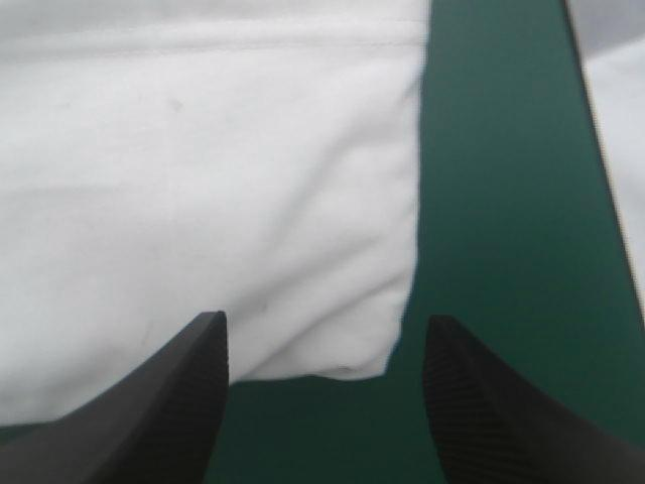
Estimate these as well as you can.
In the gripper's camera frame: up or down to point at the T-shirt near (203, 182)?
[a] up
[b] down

[a] up

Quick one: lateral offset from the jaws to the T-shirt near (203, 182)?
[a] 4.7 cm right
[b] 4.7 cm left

[b] 4.7 cm left

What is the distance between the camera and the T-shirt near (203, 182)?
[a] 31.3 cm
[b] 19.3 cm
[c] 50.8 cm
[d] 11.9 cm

[b] 19.3 cm

